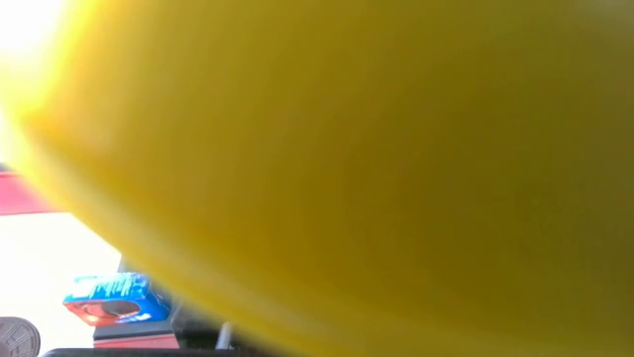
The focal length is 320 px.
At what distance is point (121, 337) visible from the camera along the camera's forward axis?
20.26 inches

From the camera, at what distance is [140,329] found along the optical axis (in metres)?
0.522

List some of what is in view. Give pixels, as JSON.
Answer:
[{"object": "blue package", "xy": [109, 296]}]
